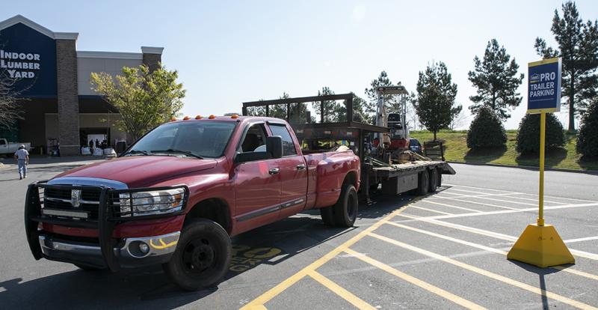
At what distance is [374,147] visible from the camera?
37.9 feet

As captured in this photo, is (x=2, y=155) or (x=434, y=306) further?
(x=2, y=155)

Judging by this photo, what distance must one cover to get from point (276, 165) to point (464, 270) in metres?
2.79

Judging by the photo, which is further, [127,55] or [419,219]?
[127,55]

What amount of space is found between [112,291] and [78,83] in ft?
120

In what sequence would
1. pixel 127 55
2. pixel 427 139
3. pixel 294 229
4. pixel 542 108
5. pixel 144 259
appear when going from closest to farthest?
pixel 144 259 → pixel 542 108 → pixel 294 229 → pixel 127 55 → pixel 427 139

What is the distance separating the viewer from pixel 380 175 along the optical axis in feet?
30.9

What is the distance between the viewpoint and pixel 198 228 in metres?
4.27

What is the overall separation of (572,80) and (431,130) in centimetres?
1614

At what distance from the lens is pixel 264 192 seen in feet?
17.6

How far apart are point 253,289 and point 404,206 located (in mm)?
6544

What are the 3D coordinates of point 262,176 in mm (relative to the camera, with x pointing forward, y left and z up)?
(5324, 476, -279)

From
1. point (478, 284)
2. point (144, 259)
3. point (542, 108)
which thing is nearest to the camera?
point (144, 259)

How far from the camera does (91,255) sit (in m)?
3.81

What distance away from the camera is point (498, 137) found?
106 feet

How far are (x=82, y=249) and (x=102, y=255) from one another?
0.27m

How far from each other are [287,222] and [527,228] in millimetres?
4268

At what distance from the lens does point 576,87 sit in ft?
138

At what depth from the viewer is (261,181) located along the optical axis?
5285 mm

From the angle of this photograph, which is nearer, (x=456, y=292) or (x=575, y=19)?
(x=456, y=292)

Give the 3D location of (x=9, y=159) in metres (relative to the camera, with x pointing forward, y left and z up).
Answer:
(33.81, 24.13, -0.40)

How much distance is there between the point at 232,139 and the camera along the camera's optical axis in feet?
16.8

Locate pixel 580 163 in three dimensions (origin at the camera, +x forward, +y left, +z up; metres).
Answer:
(24.36, -16.89, -0.52)
